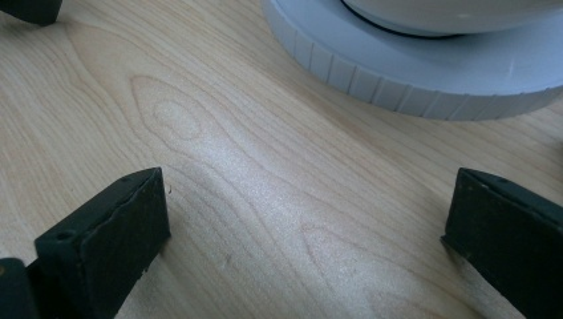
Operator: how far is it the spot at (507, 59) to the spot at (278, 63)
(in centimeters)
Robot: I get 9.1 cm.
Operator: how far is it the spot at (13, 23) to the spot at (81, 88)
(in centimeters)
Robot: I get 6.3 cm.
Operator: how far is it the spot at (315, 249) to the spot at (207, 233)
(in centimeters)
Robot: I get 3.5 cm.
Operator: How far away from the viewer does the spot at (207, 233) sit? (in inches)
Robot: The camera is 3.7 in from the spot at (207, 233).
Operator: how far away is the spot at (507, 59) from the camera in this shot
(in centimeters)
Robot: Close to 11.1 cm.
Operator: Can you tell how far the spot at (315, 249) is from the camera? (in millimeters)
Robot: 92 mm from the camera.
